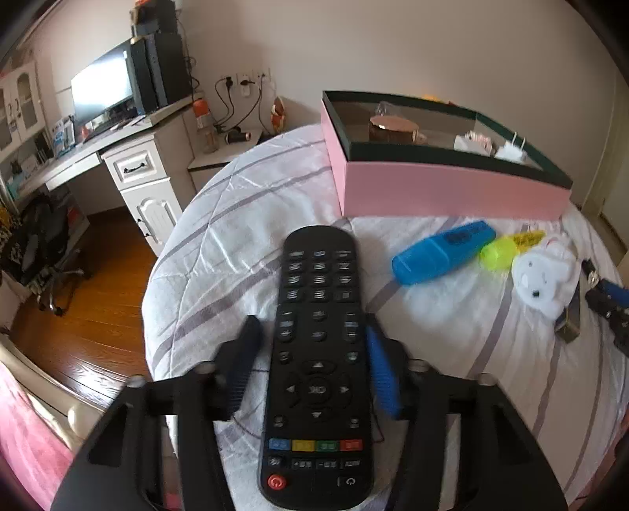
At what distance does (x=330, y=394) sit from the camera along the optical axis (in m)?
0.083

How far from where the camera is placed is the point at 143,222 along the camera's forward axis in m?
0.919

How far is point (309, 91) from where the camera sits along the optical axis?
1.010 meters

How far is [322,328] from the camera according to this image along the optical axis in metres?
0.104

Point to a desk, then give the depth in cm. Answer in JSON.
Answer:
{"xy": [130, 157], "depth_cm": 67.6}

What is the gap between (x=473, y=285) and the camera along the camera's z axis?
0.125 m

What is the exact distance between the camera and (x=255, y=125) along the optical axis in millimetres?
1123

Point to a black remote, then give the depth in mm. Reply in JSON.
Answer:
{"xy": [319, 354], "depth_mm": 96}

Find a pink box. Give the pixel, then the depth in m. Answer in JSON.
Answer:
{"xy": [452, 188], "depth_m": 0.155}

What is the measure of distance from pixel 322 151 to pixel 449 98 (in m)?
1.327

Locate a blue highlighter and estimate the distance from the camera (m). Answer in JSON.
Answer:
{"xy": [440, 255], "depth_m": 0.126}

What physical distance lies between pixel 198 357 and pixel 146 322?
0.174 feet

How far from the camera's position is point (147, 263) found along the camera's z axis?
112.0cm

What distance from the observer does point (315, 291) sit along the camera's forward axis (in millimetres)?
118

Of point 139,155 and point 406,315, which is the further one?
point 139,155

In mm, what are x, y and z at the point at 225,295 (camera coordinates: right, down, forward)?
(-46, 21, 129)

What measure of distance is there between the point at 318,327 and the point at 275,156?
20.7 cm

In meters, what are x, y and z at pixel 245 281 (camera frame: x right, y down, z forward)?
(-0.036, 0.013, 0.135)

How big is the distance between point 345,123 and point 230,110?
103.2 cm

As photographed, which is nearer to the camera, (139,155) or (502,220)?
(502,220)
